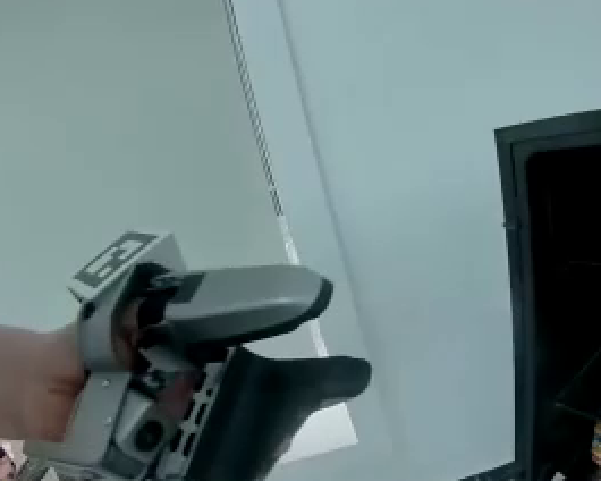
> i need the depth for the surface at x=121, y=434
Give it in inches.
It's roughly 5.6 inches from the lens.
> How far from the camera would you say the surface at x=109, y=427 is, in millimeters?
Its depth is about 143 millimeters.
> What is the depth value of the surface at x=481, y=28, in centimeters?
Approximately 66.8 centimeters.
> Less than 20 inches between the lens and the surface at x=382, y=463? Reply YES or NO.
NO.
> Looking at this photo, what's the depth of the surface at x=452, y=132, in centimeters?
Approximately 69.7 centimeters.
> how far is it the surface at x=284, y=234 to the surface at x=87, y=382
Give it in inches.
I'd say 25.2 inches.
